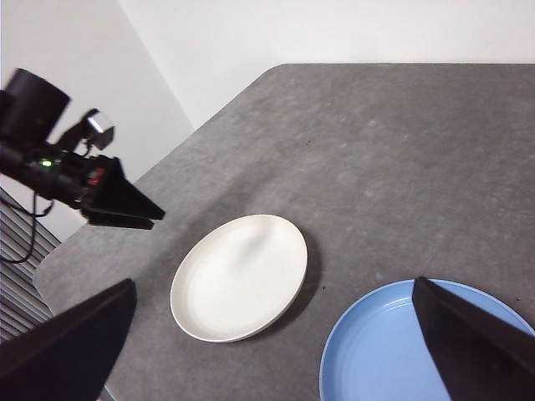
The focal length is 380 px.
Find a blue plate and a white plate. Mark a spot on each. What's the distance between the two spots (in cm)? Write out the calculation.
Blue plate: at (376, 359), depth ≈ 37.8 cm
White plate: at (240, 277), depth ≈ 52.7 cm
Gap across the image ≈ 15.8 cm
Depth gap = 52.7 − 37.8 = 14.9 cm
Straight-line distance = √(gap across the image² + depth gap²) = √(15.8² + 14.9²) = 21.7 cm
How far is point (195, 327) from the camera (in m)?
0.486
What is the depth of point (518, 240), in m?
0.423
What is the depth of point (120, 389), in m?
0.471
